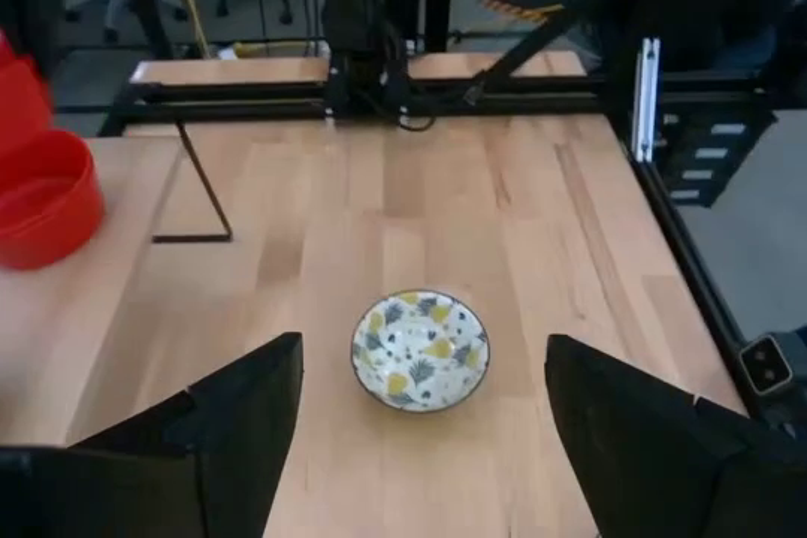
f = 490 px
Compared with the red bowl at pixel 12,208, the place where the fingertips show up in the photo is lower.
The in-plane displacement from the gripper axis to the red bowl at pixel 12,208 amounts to 12.1 inches to the left and 1.0 inches down.
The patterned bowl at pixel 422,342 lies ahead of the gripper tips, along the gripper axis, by 12.8 inches.
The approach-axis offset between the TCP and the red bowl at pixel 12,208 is 11.2 inches.
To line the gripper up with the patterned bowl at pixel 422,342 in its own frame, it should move 1.1 inches to the right and 6.7 inches down.
